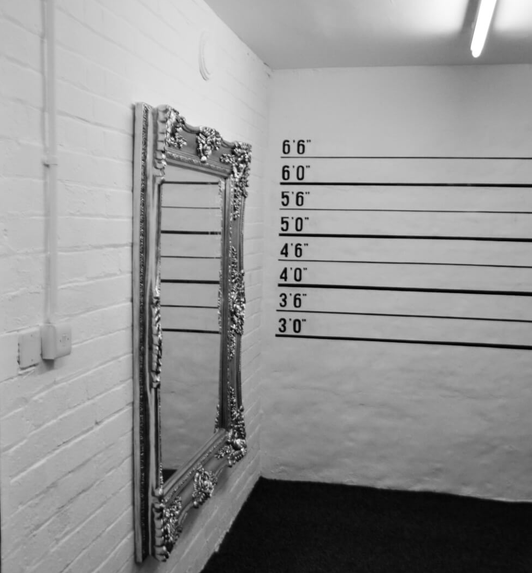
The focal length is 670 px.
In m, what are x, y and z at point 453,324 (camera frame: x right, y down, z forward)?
(1.17, 0.24, 4.19)

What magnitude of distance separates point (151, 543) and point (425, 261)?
2.47m

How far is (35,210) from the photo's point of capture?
1.78 m

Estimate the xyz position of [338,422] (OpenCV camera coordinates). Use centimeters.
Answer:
(47, 88, 435)

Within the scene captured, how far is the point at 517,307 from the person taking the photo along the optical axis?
4.12m

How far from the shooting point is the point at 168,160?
2504 millimetres

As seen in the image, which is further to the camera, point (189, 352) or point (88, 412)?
point (189, 352)

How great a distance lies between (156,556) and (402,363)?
2238mm

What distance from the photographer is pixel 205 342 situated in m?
3.13

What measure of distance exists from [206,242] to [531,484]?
105 inches

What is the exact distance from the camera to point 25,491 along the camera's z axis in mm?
1779

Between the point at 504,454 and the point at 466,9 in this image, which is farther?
the point at 504,454

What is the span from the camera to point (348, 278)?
13.9 feet

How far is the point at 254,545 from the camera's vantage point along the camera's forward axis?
11.6 ft

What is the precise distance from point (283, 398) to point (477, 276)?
1.45 metres

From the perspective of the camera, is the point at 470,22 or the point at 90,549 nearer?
the point at 90,549

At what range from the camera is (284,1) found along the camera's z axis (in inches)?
116

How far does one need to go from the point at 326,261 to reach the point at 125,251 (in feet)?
6.97

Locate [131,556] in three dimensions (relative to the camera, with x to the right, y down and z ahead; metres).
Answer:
(-0.49, 0.99, 2.45)

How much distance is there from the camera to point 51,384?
1886mm

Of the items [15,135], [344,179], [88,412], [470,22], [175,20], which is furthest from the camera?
[344,179]

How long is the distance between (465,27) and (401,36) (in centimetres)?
34

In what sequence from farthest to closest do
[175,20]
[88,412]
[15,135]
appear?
[175,20]
[88,412]
[15,135]
